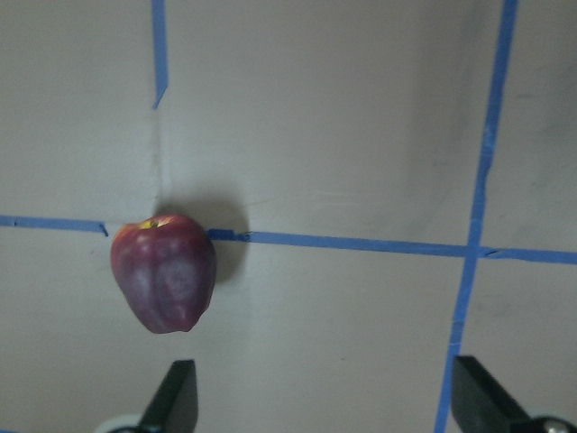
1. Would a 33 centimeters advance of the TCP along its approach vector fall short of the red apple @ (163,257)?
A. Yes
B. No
B
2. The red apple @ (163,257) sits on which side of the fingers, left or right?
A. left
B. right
A
